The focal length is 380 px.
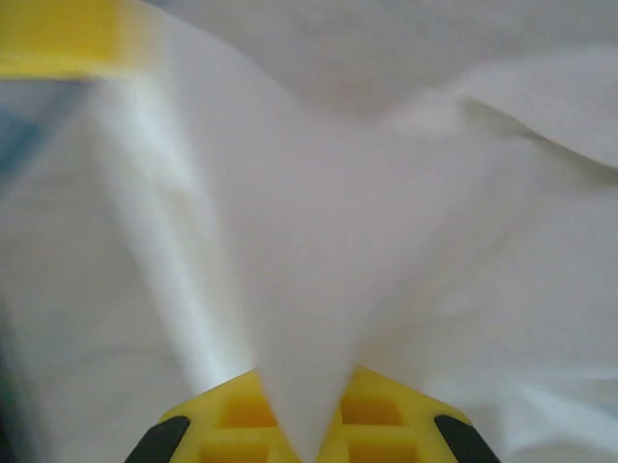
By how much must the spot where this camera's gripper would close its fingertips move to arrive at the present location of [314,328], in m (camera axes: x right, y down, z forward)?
(0.005, 0.028, 0.157)

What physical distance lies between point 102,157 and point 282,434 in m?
0.448

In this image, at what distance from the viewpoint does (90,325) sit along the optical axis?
1.121 feet

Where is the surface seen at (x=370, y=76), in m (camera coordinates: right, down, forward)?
(0.055, -0.130, 0.315)

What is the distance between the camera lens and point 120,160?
41.3 centimetres

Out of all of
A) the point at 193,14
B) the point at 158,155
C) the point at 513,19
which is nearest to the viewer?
the point at 513,19

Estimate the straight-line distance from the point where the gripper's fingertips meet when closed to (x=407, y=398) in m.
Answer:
0.030

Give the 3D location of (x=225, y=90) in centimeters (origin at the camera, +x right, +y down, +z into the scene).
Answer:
(-7.8, -14.0, 37.1)

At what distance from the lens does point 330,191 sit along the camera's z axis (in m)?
0.285

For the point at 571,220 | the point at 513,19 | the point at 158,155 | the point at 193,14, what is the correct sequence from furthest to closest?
1. the point at 193,14
2. the point at 158,155
3. the point at 513,19
4. the point at 571,220

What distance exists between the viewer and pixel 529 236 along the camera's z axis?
0.732ft

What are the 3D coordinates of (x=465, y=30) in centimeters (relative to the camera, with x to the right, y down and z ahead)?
(12.6, -15.8, 29.3)

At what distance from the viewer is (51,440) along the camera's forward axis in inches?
12.29

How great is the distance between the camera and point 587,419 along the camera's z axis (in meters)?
0.183

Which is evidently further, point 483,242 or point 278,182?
point 278,182

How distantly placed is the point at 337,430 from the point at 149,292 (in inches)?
11.85

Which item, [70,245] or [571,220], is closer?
[571,220]

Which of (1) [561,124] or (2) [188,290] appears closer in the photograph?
(1) [561,124]

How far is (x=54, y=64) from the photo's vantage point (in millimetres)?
85

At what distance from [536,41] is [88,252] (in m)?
0.427

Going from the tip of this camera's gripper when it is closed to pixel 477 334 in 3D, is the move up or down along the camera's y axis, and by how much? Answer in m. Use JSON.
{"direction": "down", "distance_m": 0.023}

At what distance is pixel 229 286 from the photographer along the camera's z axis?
0.289 m

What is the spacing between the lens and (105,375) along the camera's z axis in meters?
0.313

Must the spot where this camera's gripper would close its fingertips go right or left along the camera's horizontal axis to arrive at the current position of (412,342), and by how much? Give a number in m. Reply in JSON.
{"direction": "right", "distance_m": 0.064}

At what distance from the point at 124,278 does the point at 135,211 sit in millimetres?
68

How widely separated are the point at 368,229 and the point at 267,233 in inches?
3.02

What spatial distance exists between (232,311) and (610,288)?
232 mm
